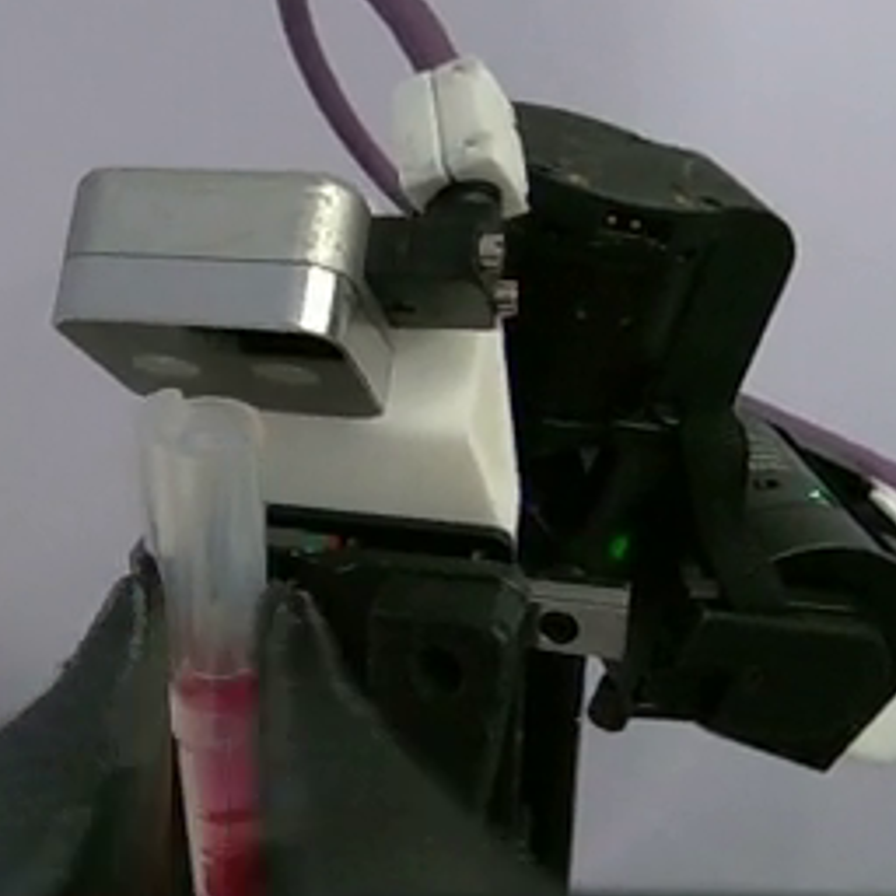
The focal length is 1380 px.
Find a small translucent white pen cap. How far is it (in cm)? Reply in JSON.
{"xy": [197, 442], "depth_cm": 13.2}
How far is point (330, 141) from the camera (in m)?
0.690
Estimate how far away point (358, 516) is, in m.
0.218
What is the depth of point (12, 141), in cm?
70.7
